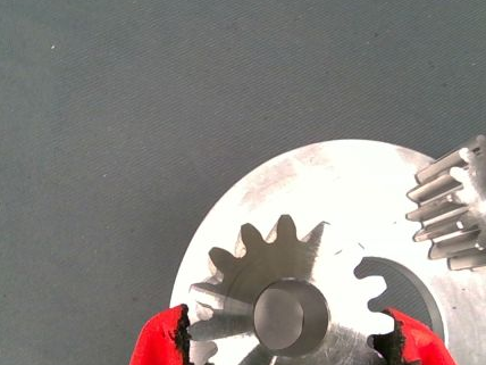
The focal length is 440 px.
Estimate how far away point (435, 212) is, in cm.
14.1
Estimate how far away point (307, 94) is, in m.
0.169
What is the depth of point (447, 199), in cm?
13.1
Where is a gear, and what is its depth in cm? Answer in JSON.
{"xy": [312, 268], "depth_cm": 9.0}
